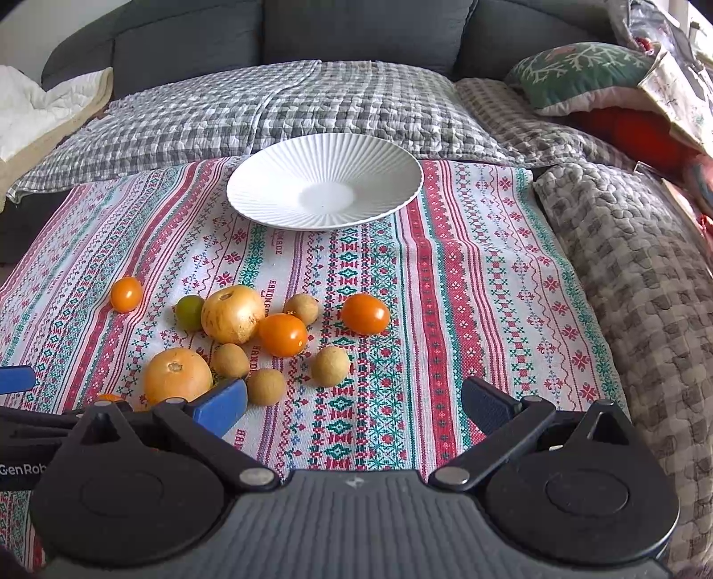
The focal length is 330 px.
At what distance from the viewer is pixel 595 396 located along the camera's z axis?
7.84 inches

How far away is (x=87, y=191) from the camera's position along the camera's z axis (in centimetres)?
43.0

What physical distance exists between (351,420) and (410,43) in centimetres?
87.2

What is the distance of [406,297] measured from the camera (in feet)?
0.888

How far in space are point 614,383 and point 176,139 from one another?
0.621 meters

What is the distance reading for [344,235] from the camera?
303 millimetres

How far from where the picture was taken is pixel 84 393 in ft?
0.672

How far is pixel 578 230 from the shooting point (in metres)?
0.309

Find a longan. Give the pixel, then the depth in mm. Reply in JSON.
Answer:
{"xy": [330, 365], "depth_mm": 212}

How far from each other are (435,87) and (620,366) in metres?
0.625

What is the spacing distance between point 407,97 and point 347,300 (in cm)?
41.4

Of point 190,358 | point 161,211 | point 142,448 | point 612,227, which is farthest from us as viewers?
point 161,211

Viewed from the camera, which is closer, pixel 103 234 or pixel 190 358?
pixel 190 358

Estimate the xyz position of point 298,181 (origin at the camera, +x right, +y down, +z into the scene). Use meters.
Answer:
(-0.065, -0.143, 0.372)

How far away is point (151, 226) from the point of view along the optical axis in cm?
33.3

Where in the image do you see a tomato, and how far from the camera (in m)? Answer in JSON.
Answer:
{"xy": [366, 313], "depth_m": 0.236}

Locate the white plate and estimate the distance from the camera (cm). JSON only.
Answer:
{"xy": [285, 178], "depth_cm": 36.8}

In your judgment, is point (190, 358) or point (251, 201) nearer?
point (190, 358)

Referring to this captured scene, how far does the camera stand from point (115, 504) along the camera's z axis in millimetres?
36

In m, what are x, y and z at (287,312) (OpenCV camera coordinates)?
(-0.049, 0.008, 0.242)
